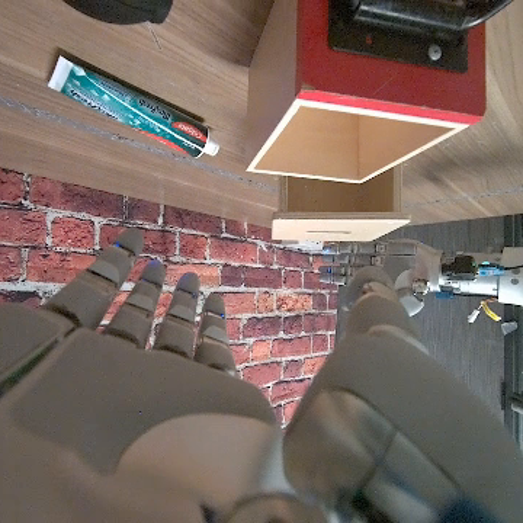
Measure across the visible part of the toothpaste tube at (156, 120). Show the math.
Actual size ≈ 18.1 cm
Opposite edges: (54, 70), (217, 150)
Size in pixels = √((217 − 54)² + (150 − 70)²) = 182 px
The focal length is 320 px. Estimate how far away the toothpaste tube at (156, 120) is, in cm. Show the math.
Depth = focal length × actual size / size in pixels = 320 × 18.1 / 182 = 31.8 cm
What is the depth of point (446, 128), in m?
0.206
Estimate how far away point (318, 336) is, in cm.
119.4
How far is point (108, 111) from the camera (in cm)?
32.3
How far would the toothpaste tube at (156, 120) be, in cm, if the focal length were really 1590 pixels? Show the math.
Depth = focal length × actual size / size in pixels = 1590 × 18.1 / 182 = 158.1 cm
